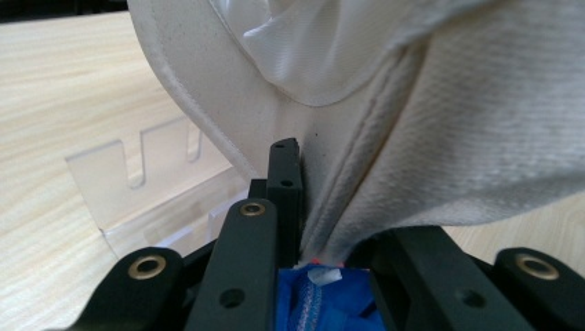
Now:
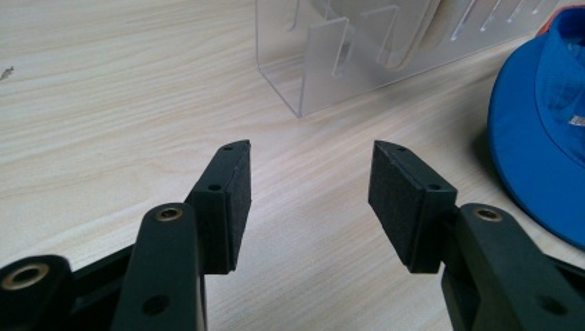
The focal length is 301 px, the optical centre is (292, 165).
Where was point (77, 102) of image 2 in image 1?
out of view
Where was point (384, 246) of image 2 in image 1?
out of view
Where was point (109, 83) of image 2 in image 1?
out of view
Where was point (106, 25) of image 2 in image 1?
out of view
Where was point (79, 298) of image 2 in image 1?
on the gripper
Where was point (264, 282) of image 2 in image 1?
out of view
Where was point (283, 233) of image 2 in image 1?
out of view
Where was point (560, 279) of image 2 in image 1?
on the gripper
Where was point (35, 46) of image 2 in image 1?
out of view
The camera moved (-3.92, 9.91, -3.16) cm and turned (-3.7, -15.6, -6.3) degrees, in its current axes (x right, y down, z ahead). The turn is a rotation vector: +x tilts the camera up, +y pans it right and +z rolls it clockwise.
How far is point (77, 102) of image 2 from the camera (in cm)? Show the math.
In image 1: out of view, so can't triangulate
Depth by eye ≈ 20.6 cm
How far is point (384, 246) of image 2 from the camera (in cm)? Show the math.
In image 1: out of view, so can't triangulate
Depth by eye ≈ 16.1 cm
